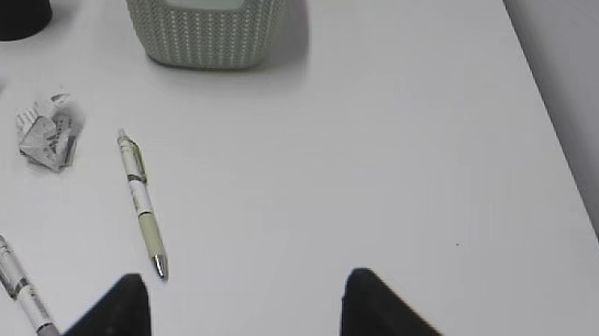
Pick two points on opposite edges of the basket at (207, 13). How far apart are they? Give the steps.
Physical span ≈ 12.9 cm
Edge pixels: (131, 13), (280, 13)
Span in the image = 280 - 131 = 149 px
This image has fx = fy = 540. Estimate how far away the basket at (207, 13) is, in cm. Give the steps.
Depth = focal length · physical span / span in the image = 540 · 12.9 / 149 = 46.8 cm
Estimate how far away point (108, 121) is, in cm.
46.7
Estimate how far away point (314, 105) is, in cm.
49.4
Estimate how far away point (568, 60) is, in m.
0.507
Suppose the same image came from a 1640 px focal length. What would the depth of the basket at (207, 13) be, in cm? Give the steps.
Depth = focal length · physical span / span in the image = 1640 · 12.9 / 149 = 142.0 cm
